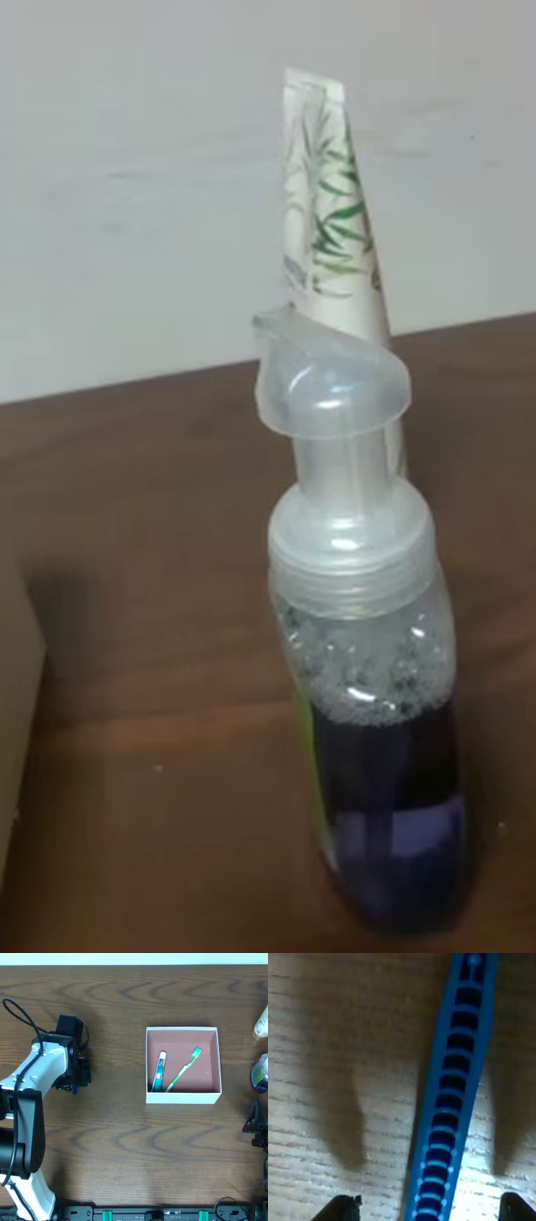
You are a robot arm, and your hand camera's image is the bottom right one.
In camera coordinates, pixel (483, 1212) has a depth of 0.110 m.
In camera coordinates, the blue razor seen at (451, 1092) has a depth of 0.089 m.
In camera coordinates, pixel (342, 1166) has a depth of 0.108 m.
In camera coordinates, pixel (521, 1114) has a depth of 0.098 m.
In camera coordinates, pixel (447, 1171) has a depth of 0.096 m.
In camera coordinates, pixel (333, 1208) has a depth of 0.090 m.
